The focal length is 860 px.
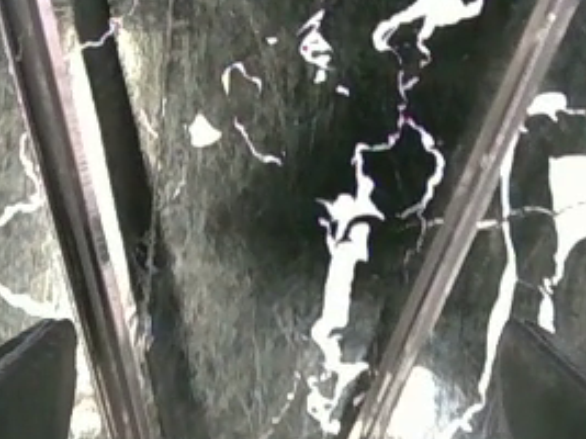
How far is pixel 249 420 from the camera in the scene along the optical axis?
0.199 metres

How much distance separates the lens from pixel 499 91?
0.174m

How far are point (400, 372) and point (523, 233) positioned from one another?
0.134 feet

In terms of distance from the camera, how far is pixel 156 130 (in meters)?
0.186

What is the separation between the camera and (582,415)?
0.350ft

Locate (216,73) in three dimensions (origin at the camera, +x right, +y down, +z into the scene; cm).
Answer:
(-1.6, -3.1, 18.1)

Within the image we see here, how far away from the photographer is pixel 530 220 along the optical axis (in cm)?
18.0

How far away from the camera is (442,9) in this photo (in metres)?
0.172

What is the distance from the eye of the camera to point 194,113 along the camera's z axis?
18.4 centimetres

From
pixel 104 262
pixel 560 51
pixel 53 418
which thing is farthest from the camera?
pixel 104 262

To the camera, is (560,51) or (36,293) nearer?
(560,51)

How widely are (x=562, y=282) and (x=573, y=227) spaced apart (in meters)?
0.012

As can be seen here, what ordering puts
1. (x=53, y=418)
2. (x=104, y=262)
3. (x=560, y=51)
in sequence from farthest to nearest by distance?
(x=104, y=262), (x=560, y=51), (x=53, y=418)

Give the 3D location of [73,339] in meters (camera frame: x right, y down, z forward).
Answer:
(-0.048, 0.026, 0.190)

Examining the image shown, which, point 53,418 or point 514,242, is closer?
point 53,418

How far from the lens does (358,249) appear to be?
186mm

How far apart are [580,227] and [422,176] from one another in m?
0.034

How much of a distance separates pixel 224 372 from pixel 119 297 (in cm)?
2.9

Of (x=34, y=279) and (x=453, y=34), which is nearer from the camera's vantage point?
(x=453, y=34)

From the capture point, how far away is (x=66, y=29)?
183mm

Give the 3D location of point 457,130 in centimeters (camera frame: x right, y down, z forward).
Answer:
(3.4, -1.8, 17.7)

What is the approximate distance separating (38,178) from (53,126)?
13mm

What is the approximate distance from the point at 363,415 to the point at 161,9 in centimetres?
10.0
